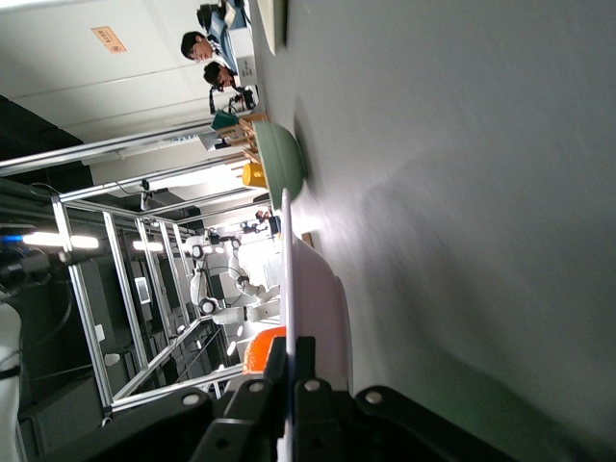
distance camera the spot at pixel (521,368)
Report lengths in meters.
Estimated at 0.117 meters.

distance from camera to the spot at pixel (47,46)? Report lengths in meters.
Maybe 3.301 meters.

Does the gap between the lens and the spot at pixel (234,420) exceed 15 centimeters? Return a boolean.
False

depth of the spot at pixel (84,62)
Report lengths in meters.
Its depth is about 3.605 meters.

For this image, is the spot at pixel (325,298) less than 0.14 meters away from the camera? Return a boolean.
False

